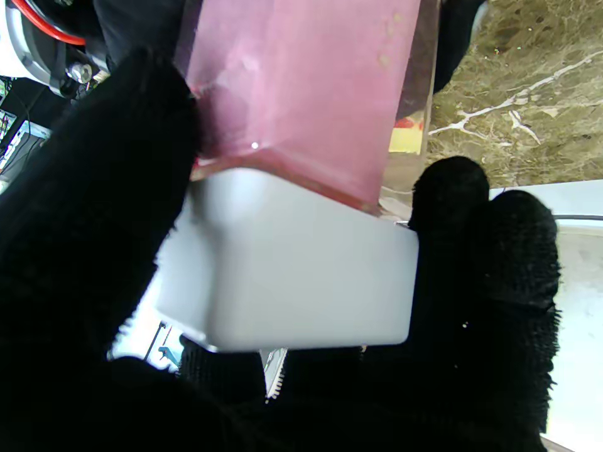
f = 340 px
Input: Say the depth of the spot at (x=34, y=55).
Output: Roughly 15.0 centimeters.
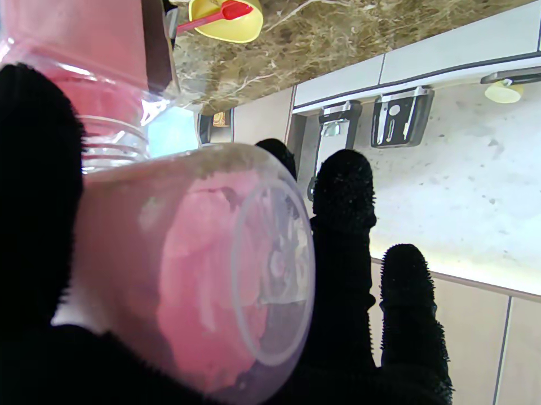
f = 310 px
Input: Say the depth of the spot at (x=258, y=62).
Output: Roughly 57.3 centimeters.
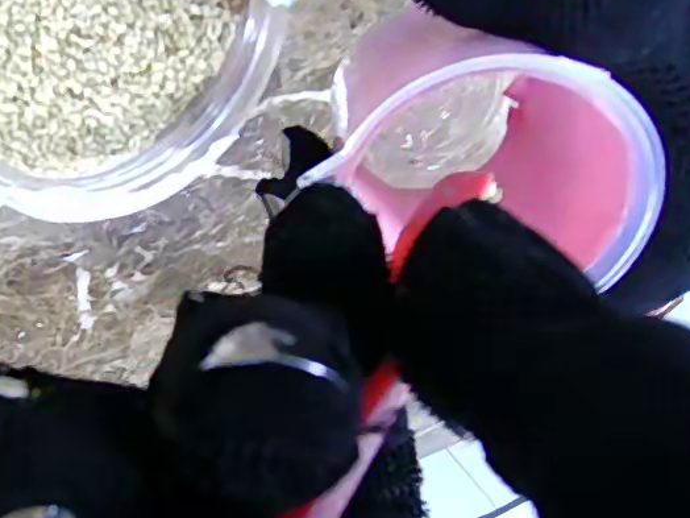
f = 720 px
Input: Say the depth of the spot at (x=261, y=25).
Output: Roughly 16.9 centimeters.
